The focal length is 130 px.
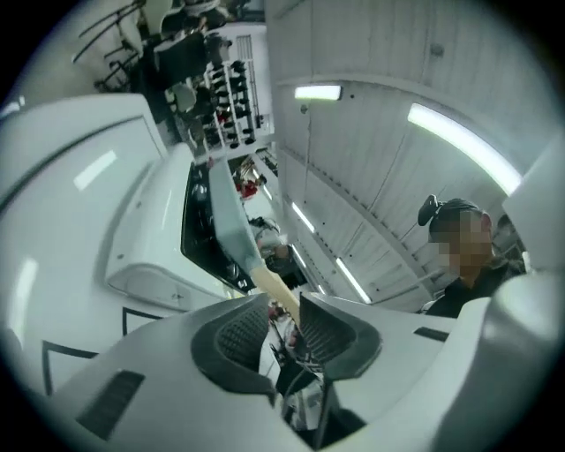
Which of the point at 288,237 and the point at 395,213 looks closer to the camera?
the point at 395,213

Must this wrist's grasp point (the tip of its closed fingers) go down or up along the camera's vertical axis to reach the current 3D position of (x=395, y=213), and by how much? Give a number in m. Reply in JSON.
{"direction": "up", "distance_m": 0.287}

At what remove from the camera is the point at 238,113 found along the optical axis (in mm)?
2515

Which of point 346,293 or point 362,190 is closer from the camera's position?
point 362,190

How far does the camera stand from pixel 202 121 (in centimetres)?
229.8

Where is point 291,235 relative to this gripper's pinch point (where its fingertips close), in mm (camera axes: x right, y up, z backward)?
(271, -204, -4575)

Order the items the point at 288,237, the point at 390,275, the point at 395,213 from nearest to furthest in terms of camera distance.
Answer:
the point at 395,213
the point at 390,275
the point at 288,237

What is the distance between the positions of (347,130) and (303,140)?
1.436 m

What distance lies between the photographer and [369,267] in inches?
103.93

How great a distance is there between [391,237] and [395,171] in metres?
1.068

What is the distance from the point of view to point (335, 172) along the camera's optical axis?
8.580ft

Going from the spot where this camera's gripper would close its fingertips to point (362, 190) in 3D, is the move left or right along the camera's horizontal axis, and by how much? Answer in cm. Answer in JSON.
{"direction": "right", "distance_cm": 142.7}

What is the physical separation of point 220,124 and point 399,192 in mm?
3894

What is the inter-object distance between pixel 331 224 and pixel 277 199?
6.842 feet

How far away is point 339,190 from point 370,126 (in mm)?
1350

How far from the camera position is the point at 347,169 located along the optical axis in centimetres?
229.6

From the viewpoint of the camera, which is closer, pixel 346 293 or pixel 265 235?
pixel 265 235

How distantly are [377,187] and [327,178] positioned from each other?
1.222m

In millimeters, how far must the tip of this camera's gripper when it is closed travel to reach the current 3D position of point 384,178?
2346

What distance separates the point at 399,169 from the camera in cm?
140.7

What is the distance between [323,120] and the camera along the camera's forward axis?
219.3cm

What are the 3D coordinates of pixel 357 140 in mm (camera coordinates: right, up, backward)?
(1216, 1455, -1819)

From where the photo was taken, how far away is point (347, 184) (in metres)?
2.476

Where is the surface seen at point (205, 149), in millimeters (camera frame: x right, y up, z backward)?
(-1959, 1960, -2756)

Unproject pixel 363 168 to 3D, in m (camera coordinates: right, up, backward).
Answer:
(1.357, 1.027, -1.970)

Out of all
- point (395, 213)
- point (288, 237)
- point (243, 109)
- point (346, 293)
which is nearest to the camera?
point (395, 213)

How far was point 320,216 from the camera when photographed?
12.373ft
